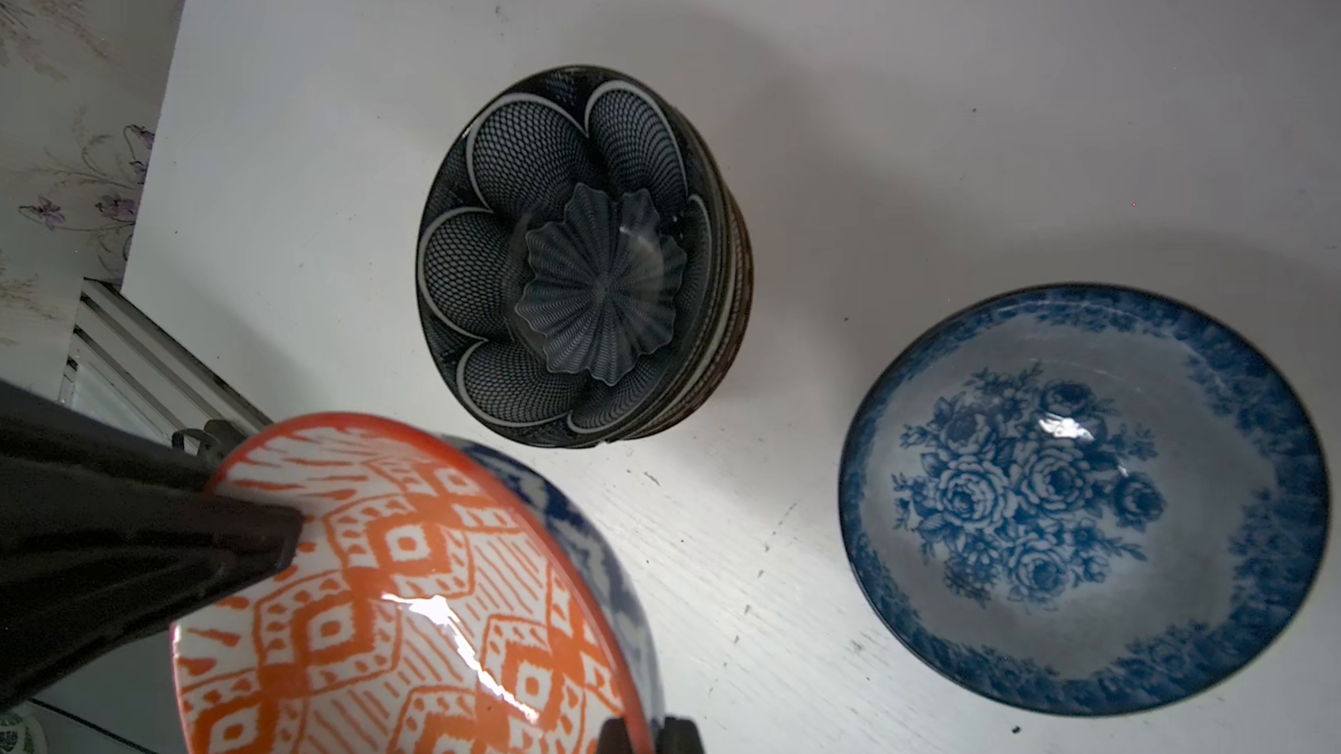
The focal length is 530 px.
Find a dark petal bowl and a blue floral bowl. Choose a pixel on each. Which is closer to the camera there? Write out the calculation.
Dark petal bowl: pixel (583, 244), depth ≈ 21.7 cm
Blue floral bowl: pixel (1085, 492), depth ≈ 19.4 cm
Compare the depths: 19.4 < 21.7
Answer: blue floral bowl
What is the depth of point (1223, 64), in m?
0.189
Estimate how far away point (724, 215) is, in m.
0.156
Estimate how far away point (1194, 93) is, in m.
0.193
